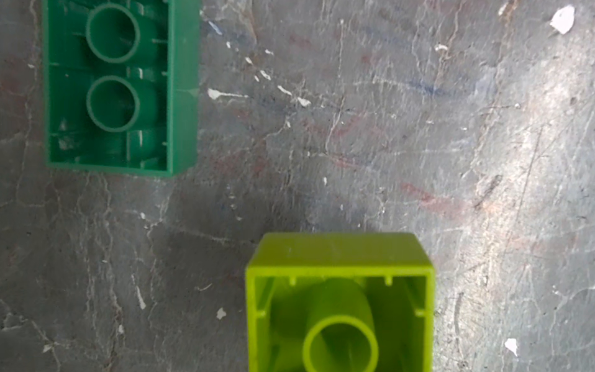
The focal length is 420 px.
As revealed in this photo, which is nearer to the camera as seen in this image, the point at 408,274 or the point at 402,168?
the point at 408,274

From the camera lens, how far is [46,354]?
146 mm

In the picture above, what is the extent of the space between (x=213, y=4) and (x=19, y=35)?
57 millimetres

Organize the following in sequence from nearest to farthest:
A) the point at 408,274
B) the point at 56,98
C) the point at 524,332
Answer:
the point at 408,274, the point at 56,98, the point at 524,332

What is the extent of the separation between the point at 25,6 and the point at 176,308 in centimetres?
9.4

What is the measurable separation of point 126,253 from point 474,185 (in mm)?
110

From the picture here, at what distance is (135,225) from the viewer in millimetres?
136

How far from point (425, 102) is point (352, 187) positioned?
33 millimetres

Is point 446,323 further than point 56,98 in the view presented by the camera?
Yes

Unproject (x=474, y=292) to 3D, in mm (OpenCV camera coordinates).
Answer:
(58, 32, 130)

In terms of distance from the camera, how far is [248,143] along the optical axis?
128 millimetres

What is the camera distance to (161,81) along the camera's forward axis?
0.113 metres

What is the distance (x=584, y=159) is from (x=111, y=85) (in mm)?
135

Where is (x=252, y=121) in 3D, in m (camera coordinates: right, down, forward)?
(-0.013, -0.018, 0.127)

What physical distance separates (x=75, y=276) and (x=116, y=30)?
2.94 inches

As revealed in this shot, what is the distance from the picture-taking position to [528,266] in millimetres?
127

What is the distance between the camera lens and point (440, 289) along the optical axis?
13.0 cm

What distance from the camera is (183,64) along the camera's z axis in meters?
0.110

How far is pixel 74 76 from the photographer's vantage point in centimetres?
11.0

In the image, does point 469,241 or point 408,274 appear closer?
point 408,274

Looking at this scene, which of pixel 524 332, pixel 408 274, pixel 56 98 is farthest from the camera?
pixel 524 332

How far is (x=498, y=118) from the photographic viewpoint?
0.394 ft

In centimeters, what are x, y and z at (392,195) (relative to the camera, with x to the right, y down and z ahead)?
(3.0, 0.3, 12.7)
